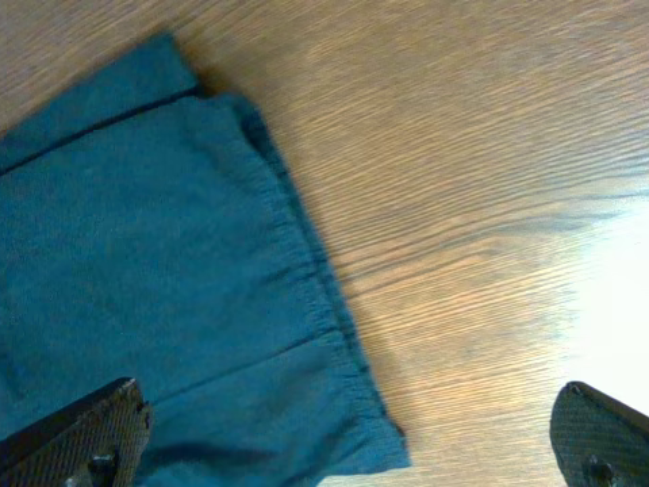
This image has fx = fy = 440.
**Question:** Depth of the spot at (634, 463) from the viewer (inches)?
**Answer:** 2.6 inches

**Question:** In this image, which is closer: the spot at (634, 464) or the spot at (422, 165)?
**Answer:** the spot at (634, 464)

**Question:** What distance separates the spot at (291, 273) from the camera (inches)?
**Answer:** 10.9 inches

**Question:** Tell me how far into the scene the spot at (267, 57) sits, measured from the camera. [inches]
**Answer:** 9.7 inches

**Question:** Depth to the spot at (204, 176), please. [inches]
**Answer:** 10.8 inches

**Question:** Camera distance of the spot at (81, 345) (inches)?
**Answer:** 13.4 inches

